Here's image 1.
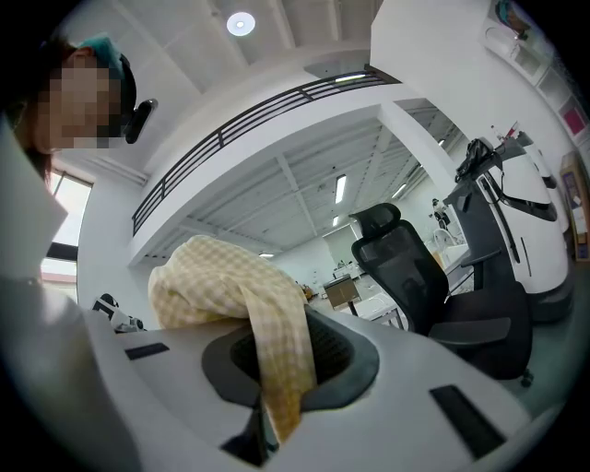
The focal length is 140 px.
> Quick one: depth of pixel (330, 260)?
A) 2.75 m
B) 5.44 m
B) 5.44 m
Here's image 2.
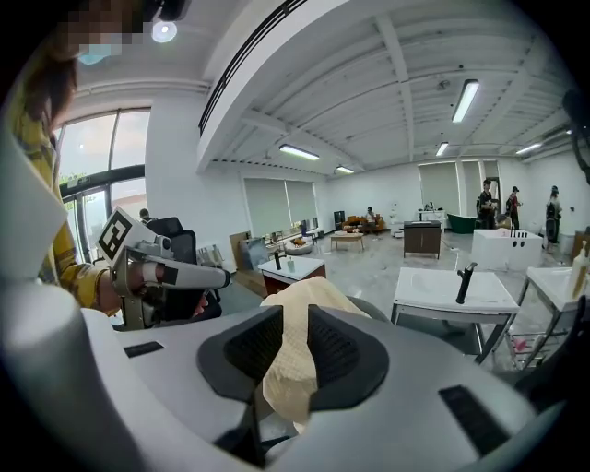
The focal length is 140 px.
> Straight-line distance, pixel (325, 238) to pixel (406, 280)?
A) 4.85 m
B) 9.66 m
A) 4.85 m
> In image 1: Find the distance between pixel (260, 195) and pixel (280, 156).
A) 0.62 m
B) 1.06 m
B) 1.06 m
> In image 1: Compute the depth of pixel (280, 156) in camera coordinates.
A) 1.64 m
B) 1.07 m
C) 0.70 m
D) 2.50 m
A) 1.64 m
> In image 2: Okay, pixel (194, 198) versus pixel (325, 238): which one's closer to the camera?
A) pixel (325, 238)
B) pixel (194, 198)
B) pixel (194, 198)
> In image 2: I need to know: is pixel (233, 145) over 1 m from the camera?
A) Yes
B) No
A) Yes
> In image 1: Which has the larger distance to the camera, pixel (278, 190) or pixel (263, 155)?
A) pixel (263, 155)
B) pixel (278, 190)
B) pixel (278, 190)
